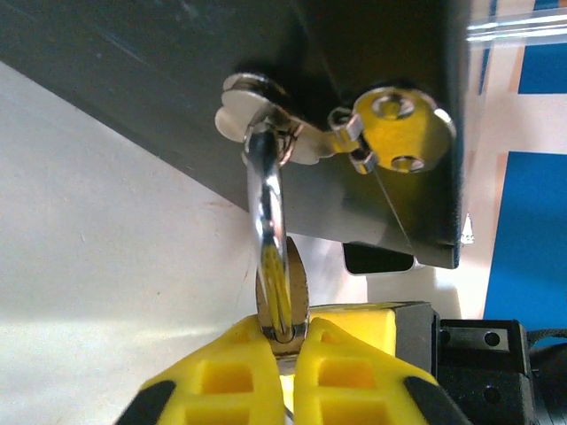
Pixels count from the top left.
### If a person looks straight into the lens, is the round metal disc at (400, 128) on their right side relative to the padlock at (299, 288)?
No.

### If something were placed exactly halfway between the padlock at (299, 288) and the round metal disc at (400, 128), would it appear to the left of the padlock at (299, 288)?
No.

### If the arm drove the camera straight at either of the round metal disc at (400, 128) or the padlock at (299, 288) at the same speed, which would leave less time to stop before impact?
The round metal disc.

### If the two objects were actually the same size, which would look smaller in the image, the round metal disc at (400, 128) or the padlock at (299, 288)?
The padlock.

